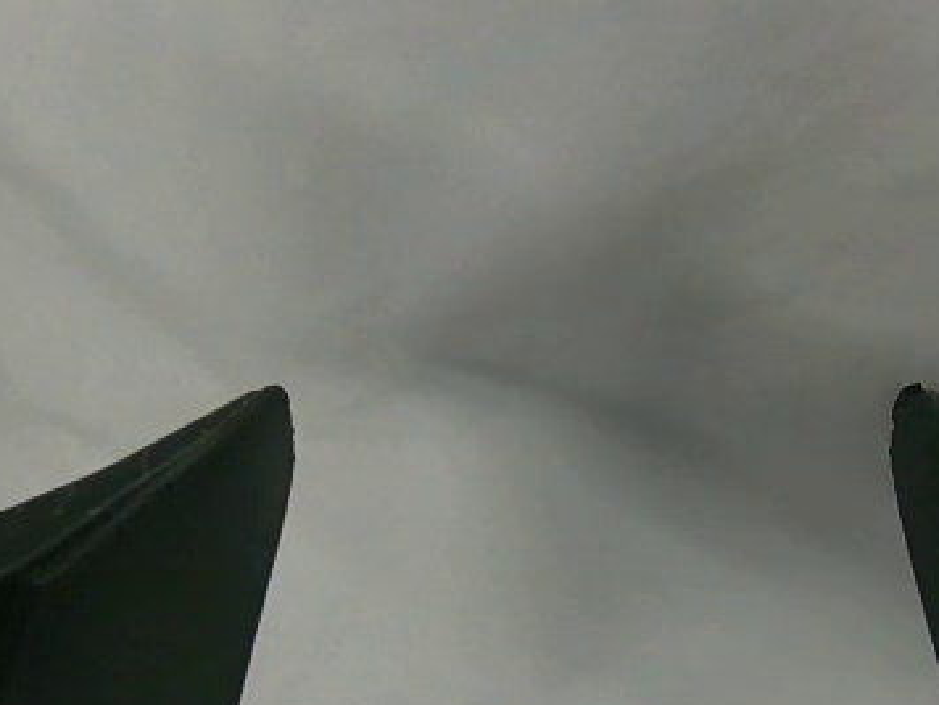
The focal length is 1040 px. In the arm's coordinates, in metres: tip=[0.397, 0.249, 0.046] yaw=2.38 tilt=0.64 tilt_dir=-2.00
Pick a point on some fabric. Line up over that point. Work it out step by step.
Fabric: pixel (597, 62)
Spot straight below the gripper: (636, 342)
Error right in the image ≈ -0.006 m
Error up in the image ≈ 0.048 m
Image right, in the arm's axes = (cos(yaw), sin(yaw)) = (cos(2.38), sin(2.38)) = (-0.724, 0.690)
Image up, in the arm's axes = (-sin(yaw), cos(yaw)) = (-0.690, -0.724)
Move = error right · image right + error up · image up = -0.006 · (-0.724, 0.690) + 0.048 · (-0.690, -0.724) = (-0.029, -0.039) m
New position = tip + move = (0.397, 0.249) + (-0.029, -0.039) = (0.368, 0.210) m
Distance to move = √((-0.029)² + (-0.039)²) = 0.049 m
Already lined up (within 0.02 m)? 0.049 ≥ 0.02, so no
